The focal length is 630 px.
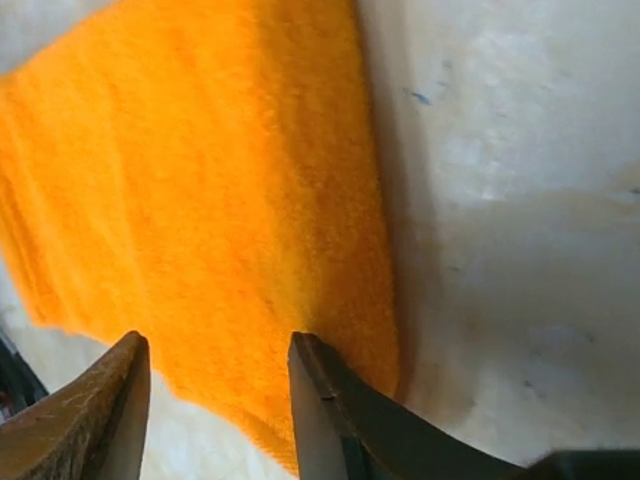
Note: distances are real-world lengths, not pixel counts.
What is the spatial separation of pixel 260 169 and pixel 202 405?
3.75 inches

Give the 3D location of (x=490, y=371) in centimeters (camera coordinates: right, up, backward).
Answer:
(3.4, -2.7, -13.1)

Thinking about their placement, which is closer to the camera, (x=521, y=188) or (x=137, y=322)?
(x=521, y=188)

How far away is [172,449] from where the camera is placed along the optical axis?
279mm

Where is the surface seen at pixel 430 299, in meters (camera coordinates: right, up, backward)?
(0.023, -0.013, -0.137)

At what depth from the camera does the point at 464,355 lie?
0.134m

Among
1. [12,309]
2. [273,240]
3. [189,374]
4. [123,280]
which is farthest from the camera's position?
[12,309]

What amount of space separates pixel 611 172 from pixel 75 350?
330mm

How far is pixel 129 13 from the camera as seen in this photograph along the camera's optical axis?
16.9 cm

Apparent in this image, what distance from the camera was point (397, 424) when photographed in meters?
0.090

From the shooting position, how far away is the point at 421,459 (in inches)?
2.98

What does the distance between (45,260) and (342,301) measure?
19.8 centimetres

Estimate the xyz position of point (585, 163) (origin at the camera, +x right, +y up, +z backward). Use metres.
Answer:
(0.042, 0.012, -0.106)

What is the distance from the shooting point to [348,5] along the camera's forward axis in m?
0.128

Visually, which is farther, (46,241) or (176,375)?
(46,241)

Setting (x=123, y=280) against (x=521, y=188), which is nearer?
(x=521, y=188)

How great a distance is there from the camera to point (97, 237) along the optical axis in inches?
9.17

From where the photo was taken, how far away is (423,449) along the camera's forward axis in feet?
0.264

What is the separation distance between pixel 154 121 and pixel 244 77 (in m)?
0.052

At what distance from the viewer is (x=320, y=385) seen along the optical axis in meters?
0.107

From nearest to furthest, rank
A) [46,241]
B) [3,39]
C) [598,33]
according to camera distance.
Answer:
1. [598,33]
2. [46,241]
3. [3,39]

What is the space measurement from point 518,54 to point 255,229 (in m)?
0.070

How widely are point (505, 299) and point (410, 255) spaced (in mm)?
23
